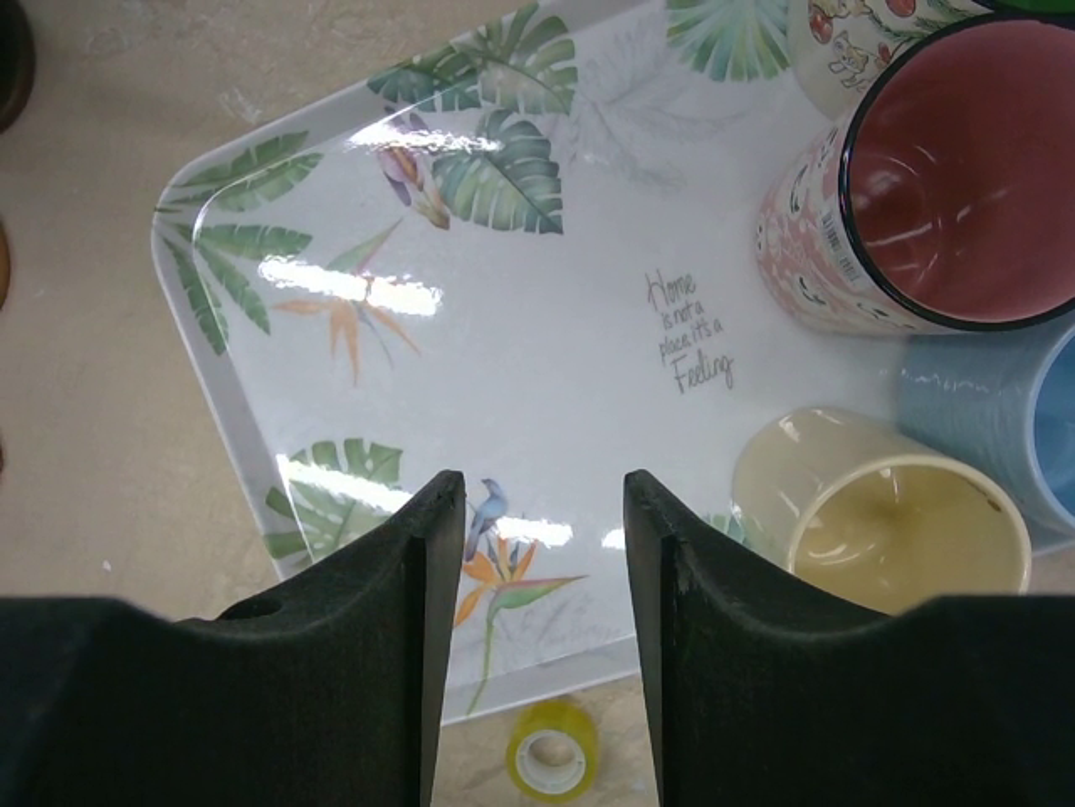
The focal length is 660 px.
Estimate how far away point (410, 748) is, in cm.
9.0
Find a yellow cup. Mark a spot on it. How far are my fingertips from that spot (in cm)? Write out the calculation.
Where the fingertips would meet: at (543, 482), depth ~ 15.0 cm
Yellow cup: at (886, 522), depth ~ 29.7 cm
Forward = object depth - fingertip depth = 29.7 - 15.0 = 14.7 cm
Right of the fingertips ~ 15.4 cm
Down from the fingertips ~ 3.4 cm
Distance = sqrt(forward**2 + right**2 + down**2) = sqrt(14.7**2 + 15.4**2 + 3.4**2) = 21.6 cm
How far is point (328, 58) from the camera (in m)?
0.319
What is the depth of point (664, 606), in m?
0.096
